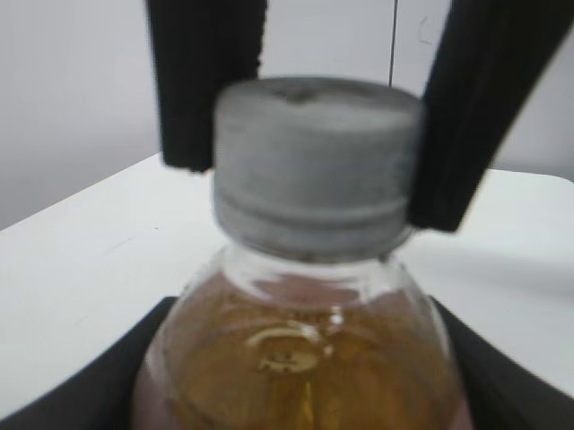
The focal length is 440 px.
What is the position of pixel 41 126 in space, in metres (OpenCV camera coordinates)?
(-0.321, -0.096, 0.582)

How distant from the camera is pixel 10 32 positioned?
529 mm

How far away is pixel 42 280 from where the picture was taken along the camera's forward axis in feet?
1.241

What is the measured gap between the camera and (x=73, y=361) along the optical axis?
292 millimetres

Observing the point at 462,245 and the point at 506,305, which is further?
the point at 462,245

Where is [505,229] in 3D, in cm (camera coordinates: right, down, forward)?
(21.0, 2.8, 42.8)

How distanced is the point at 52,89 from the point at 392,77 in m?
0.451

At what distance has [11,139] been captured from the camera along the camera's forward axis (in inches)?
21.72

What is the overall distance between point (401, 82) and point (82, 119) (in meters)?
0.447

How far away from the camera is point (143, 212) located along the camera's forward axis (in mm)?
492

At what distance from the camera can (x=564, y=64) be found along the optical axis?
52.1 cm

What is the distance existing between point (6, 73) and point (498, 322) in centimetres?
58.4

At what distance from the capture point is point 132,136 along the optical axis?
70.7 centimetres

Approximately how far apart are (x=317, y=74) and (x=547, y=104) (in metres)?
0.292

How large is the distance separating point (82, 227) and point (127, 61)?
31.5 centimetres

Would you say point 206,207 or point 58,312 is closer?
point 58,312

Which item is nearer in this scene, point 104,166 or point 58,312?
point 58,312

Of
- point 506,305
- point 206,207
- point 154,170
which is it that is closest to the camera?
point 506,305

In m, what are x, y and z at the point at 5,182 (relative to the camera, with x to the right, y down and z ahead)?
(-0.351, -0.023, 0.556)

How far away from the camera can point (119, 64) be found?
25.96 inches

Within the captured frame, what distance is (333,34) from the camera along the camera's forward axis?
0.604 metres

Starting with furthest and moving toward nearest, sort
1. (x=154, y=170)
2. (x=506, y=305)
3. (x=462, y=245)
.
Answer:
1. (x=154, y=170)
2. (x=462, y=245)
3. (x=506, y=305)

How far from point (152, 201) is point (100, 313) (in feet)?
0.672
